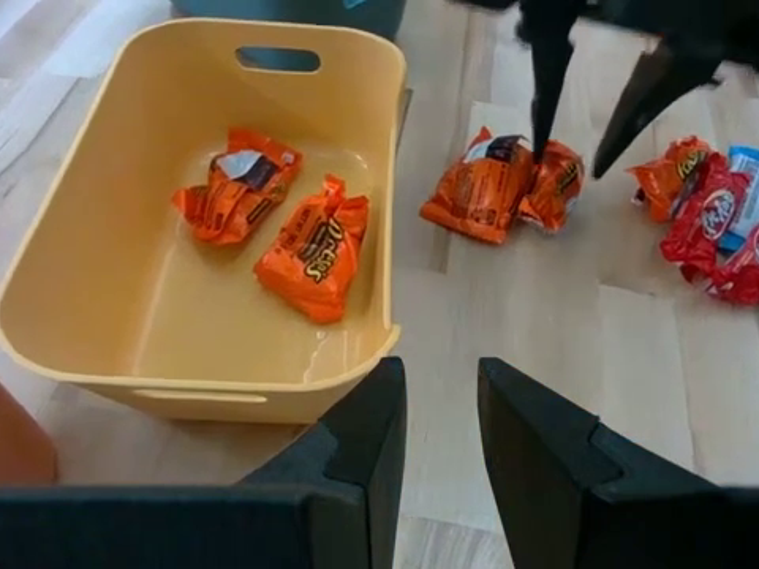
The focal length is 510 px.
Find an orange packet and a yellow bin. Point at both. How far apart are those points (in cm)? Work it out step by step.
Orange packet: at (305, 269), depth ≈ 25.6 cm
Yellow bin: at (136, 316), depth ≈ 25.6 cm
Offset in the image plane ≈ 8.8 cm
Depth offset = 25.6 − 25.6 = 0.0 cm
Distance = √(offset in the image plane² + depth offset²) = √(8.8² + 0.0²) = 8.8 cm
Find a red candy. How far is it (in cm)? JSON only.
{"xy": [745, 278], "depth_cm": 27.9}
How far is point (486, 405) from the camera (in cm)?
9.9
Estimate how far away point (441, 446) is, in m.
0.24
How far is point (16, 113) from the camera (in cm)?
33.6
